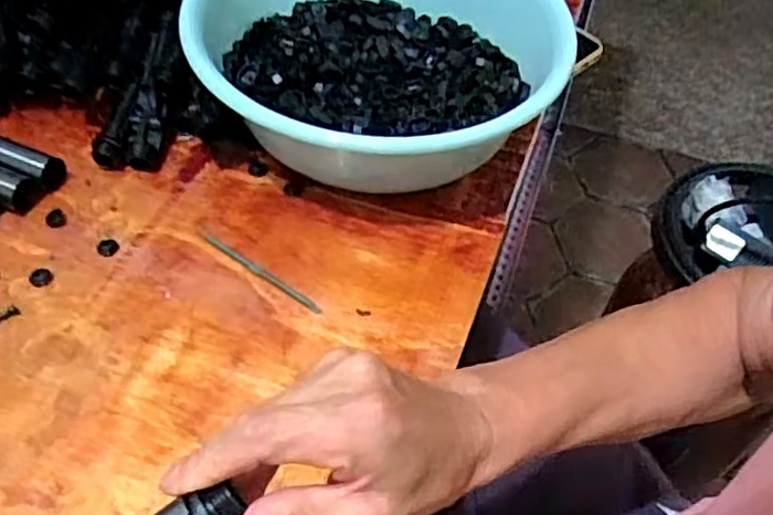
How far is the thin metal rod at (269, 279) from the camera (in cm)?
51.3
